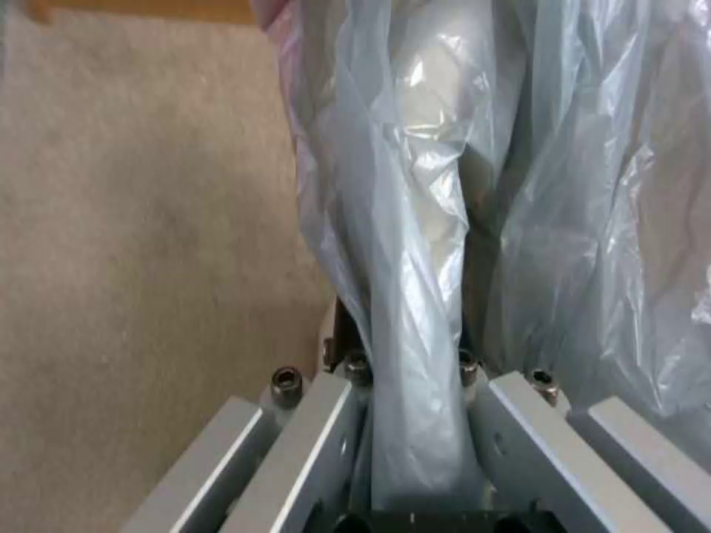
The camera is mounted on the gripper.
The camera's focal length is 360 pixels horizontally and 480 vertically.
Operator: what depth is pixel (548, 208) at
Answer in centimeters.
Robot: Roughly 12.9 centimeters.
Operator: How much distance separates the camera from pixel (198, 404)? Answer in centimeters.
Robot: Roughly 30.7 centimeters.
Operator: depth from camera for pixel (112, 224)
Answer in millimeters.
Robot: Roughly 332 millimeters.
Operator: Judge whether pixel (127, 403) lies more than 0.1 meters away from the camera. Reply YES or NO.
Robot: YES.
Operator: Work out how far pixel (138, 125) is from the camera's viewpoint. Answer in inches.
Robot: Roughly 14.5 inches.
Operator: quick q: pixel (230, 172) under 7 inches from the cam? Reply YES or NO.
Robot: NO.
